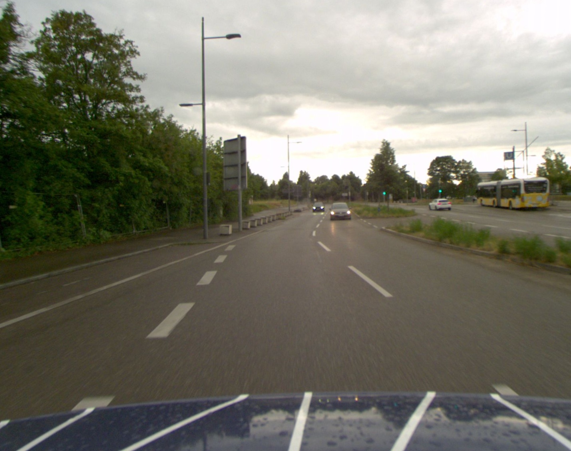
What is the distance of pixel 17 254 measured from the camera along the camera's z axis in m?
11.7

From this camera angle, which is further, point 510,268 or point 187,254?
point 187,254

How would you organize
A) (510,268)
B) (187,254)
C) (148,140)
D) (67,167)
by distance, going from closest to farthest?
1. (510,268)
2. (187,254)
3. (67,167)
4. (148,140)

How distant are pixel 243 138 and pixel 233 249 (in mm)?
9279

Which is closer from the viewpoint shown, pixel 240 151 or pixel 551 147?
pixel 240 151

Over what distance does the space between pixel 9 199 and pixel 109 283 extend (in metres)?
6.67

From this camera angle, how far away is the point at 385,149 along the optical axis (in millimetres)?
34456

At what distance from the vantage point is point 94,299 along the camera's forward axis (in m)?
7.00

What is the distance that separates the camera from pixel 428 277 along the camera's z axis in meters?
7.74

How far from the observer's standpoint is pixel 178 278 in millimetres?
8885

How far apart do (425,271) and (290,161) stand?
39.7 metres

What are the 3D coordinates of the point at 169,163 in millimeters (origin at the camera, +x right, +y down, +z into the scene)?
(-5774, -3166, 18719)

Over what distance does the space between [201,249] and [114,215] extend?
527 centimetres

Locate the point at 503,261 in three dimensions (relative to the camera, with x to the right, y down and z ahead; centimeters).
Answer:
(525, 85, 842)

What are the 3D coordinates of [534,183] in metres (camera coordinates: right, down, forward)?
(24.72, -4.13, 34.30)

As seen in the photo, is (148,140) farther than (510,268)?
Yes

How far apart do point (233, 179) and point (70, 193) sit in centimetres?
965

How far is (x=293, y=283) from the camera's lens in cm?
770

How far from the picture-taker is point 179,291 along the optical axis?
7.53m

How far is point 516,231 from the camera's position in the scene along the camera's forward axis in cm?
1734

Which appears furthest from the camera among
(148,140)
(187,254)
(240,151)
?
(240,151)

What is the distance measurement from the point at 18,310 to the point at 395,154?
3245 cm

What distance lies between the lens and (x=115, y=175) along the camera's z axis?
15.7 m
